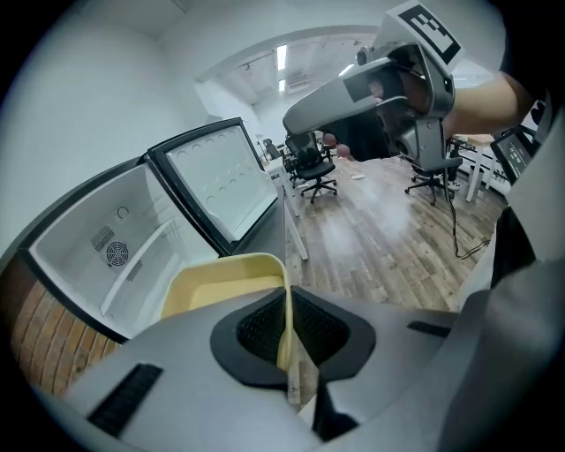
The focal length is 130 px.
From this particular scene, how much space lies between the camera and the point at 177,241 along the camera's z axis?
0.459 metres

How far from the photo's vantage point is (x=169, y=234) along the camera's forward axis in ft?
1.435

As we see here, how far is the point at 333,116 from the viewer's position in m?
0.083

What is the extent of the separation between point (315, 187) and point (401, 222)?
1.419 metres

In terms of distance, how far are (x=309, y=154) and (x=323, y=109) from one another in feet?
7.588

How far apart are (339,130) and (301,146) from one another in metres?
2.321

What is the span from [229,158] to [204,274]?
50.1 centimetres

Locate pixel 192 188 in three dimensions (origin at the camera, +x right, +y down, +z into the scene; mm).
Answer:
(-308, -123, 388)

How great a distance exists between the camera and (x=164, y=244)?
0.461m

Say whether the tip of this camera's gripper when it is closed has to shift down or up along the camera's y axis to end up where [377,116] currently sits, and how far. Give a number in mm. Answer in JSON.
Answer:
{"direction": "up", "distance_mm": 171}

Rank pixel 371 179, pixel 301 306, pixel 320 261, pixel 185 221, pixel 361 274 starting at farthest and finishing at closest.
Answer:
pixel 371 179
pixel 320 261
pixel 361 274
pixel 185 221
pixel 301 306

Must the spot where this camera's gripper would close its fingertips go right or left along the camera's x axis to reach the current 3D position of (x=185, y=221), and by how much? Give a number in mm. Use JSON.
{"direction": "left", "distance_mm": 353}

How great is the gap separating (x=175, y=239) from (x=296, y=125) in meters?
0.594

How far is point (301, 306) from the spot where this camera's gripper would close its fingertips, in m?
0.023

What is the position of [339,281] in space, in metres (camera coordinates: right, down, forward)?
(0.463, 0.470, 1.015)

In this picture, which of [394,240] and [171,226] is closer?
[171,226]

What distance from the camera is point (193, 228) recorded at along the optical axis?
0.429 meters

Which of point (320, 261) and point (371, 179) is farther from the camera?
point (371, 179)

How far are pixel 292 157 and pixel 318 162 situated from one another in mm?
450

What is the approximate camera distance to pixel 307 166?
2.141 metres

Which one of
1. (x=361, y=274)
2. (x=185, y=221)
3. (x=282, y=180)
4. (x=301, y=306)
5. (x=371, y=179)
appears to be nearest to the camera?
(x=301, y=306)

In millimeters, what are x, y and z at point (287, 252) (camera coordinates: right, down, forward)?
(40, 308, 1486)

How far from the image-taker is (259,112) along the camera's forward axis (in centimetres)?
361.3

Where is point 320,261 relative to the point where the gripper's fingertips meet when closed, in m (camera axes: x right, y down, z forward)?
(0.349, 0.302, 1.122)

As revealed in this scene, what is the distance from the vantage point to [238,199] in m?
0.550

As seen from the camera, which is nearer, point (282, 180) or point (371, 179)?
point (282, 180)

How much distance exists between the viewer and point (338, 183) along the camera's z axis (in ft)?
7.482
